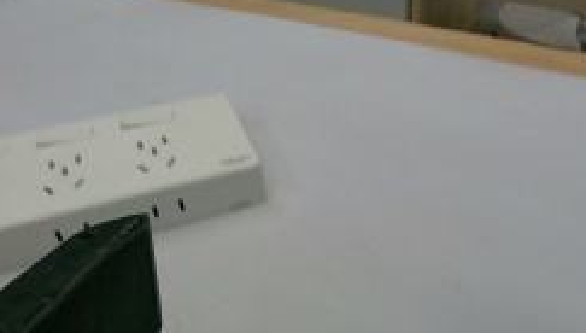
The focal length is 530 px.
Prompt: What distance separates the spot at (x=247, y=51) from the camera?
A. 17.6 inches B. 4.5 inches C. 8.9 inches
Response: A.

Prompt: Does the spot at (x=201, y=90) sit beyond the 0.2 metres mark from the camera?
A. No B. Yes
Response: B.

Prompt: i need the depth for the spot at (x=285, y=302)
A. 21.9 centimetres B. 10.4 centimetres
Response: A.

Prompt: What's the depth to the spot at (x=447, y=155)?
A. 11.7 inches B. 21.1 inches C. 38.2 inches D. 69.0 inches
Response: A.

